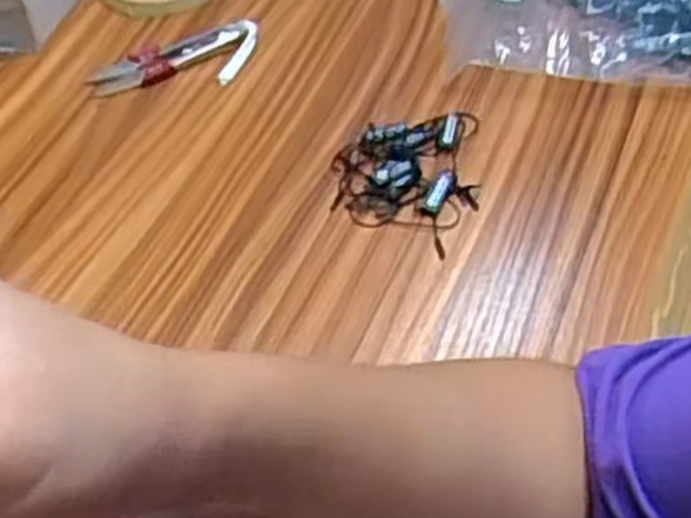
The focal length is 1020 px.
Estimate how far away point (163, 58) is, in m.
0.611
